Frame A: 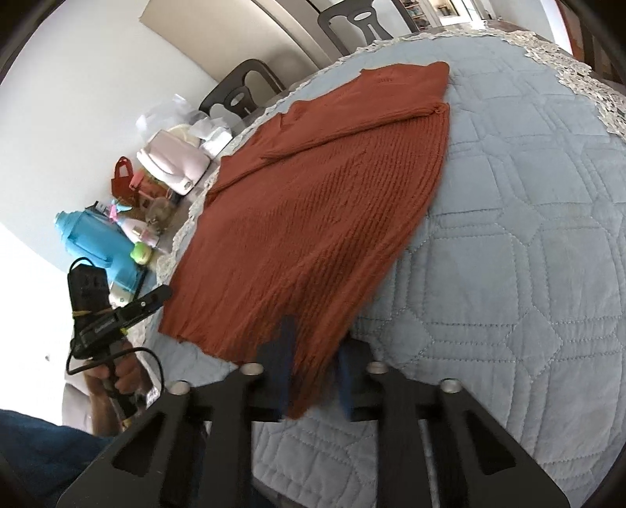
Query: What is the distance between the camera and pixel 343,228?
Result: 13.6 cm
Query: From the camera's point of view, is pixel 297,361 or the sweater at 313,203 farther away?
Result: the sweater at 313,203
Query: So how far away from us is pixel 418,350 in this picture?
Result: 9.3 cm
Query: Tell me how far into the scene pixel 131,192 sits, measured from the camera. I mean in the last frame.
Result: 69.9 cm
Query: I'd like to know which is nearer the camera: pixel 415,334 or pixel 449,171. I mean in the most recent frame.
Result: pixel 415,334
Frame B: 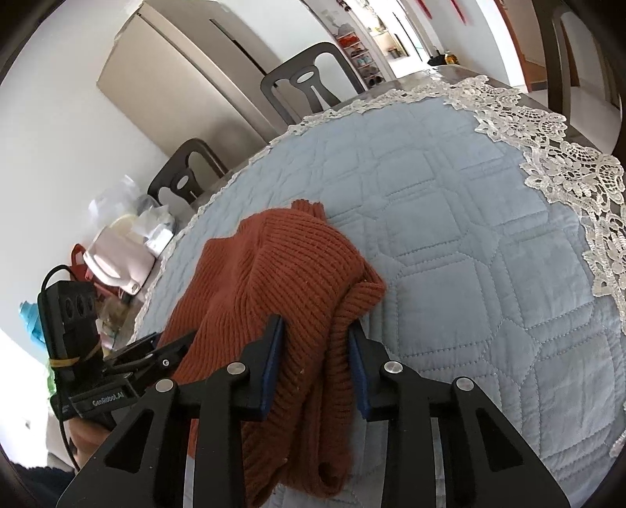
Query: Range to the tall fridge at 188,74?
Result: 73.7 cm
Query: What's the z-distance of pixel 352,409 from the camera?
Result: 9.7 cm
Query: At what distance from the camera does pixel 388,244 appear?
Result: 14.6 cm
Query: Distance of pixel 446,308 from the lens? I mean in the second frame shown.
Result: 10.2 cm
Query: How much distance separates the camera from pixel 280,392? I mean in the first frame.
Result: 7.2 cm
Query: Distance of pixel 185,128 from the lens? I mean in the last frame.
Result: 97.4 cm
